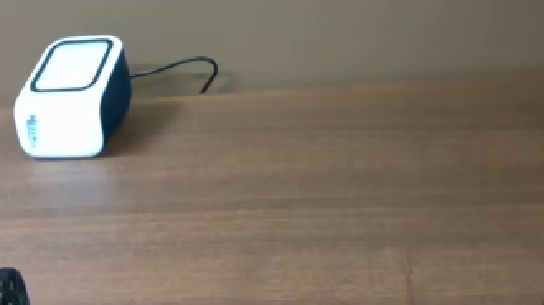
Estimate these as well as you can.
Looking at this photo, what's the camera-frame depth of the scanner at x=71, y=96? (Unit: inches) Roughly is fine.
20 inches
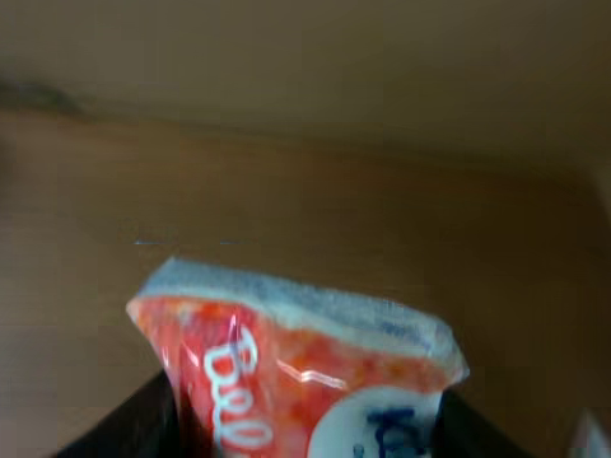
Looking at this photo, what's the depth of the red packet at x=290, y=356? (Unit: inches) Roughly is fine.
3 inches
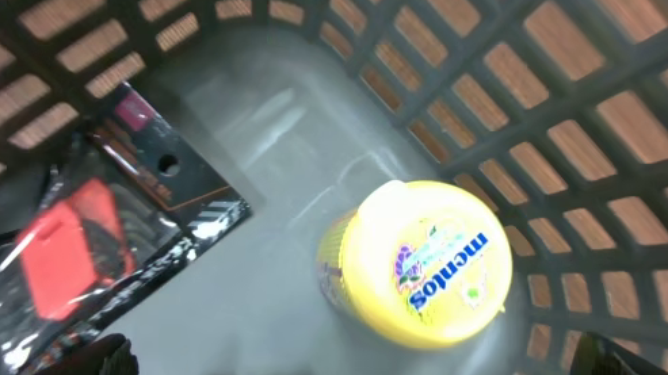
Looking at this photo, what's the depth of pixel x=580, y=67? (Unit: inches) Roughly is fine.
5 inches
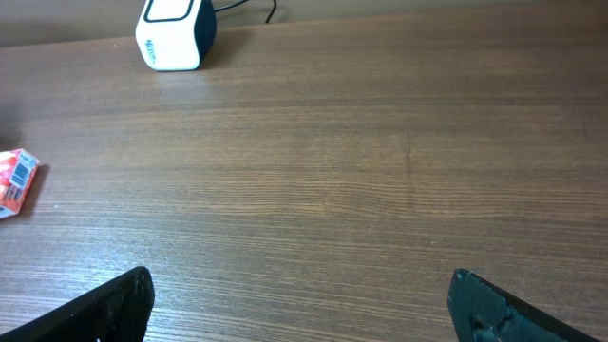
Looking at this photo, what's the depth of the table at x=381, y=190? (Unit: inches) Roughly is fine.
11 inches
